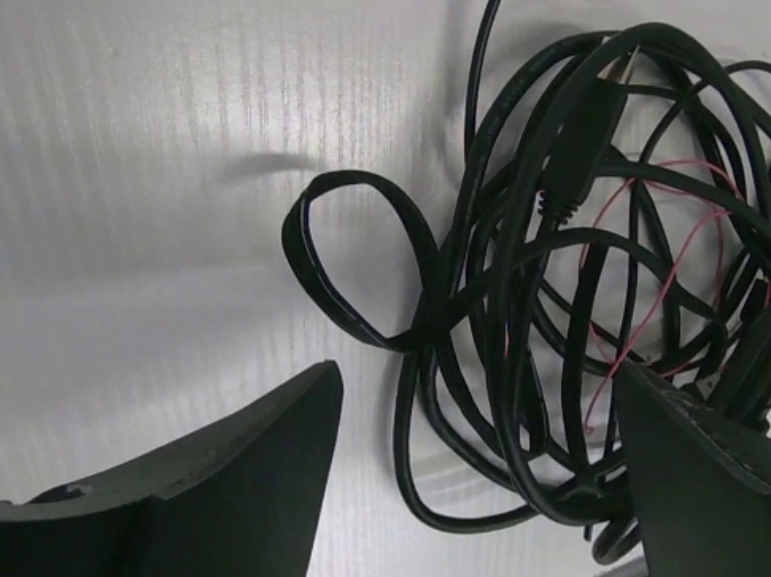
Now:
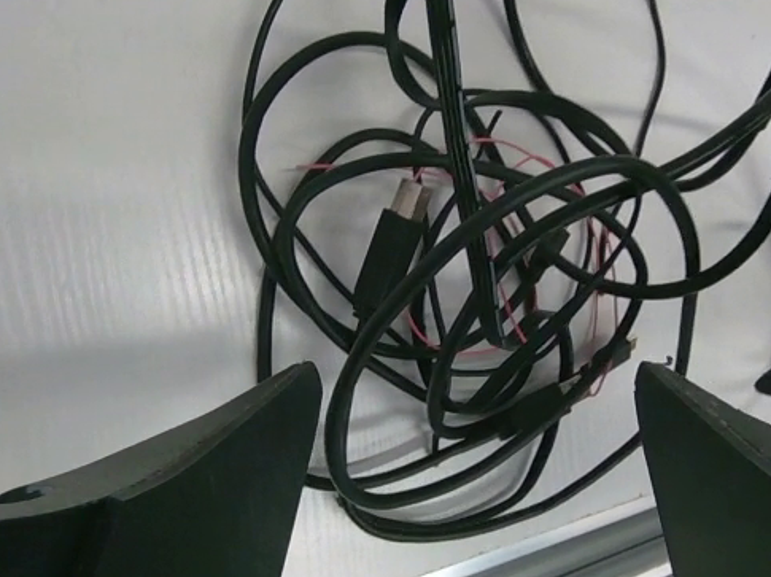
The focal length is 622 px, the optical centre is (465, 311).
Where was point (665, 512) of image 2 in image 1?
on the gripper
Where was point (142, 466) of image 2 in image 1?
on the gripper
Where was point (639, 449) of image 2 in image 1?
hidden
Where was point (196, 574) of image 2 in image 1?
on the gripper
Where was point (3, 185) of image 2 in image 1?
out of view
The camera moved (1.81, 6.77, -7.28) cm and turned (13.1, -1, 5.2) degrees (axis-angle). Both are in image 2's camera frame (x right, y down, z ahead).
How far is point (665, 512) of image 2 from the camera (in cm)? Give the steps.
Match in image 1: it moves with the camera, so can't triangulate
Depth by eye ≈ 13.0 cm
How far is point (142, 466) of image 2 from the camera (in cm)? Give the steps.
Match in image 1: it moves with the camera, so can't triangulate
Depth by eye ≈ 8.6 cm
